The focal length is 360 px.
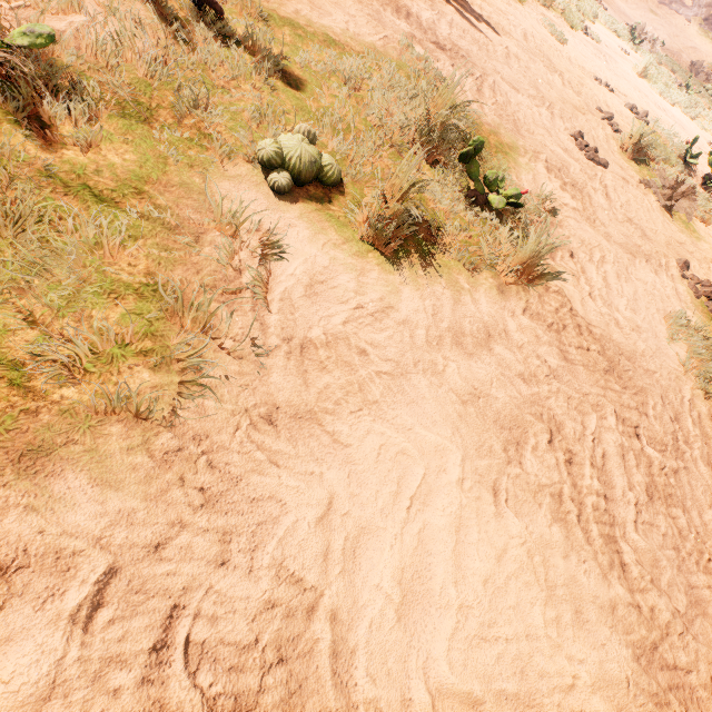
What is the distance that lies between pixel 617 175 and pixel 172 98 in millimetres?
5644

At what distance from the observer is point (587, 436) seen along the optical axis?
2158mm

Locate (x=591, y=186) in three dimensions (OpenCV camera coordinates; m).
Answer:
(2.81, -2.03, 4.25)

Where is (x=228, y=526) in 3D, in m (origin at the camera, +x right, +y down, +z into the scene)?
(-0.43, 0.58, 1.21)

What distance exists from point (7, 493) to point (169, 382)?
527mm

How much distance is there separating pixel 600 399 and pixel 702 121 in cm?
1464

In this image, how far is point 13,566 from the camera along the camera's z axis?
3.16ft

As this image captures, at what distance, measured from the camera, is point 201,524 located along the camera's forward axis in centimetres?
117

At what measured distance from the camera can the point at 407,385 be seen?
181 centimetres

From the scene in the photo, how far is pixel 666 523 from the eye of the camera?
2.11 meters

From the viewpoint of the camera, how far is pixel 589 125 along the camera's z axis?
5.46 meters

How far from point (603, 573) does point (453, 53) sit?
547cm

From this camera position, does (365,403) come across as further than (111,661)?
Yes

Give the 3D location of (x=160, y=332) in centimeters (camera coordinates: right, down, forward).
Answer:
(-76, -9, 139)

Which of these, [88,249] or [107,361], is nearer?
[107,361]

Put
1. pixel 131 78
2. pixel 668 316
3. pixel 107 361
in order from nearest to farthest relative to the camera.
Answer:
pixel 107 361
pixel 131 78
pixel 668 316

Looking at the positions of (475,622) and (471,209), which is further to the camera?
(471,209)

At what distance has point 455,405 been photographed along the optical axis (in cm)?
184

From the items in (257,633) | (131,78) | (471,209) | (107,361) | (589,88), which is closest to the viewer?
(257,633)

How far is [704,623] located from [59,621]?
2894mm

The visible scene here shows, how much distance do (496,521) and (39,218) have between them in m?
2.31

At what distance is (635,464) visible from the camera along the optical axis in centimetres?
222

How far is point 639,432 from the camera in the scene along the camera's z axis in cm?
242
